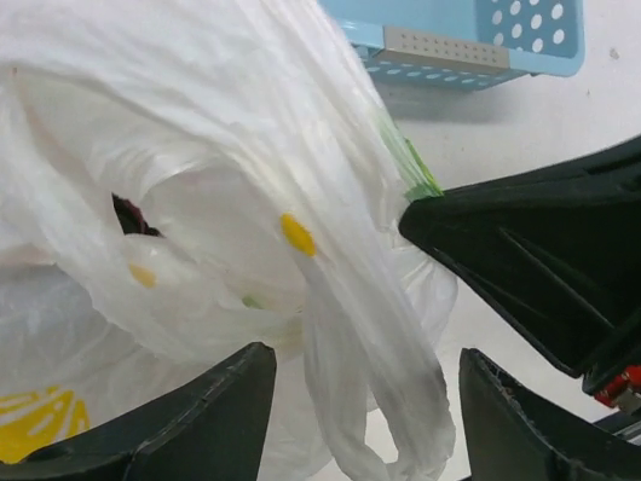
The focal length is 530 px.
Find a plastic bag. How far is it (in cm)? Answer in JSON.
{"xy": [194, 105], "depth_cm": 12.2}
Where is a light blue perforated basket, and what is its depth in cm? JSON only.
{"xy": [465, 45], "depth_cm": 26.2}
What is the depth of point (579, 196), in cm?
15.0
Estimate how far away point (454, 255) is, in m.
0.184
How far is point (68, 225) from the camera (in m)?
0.136
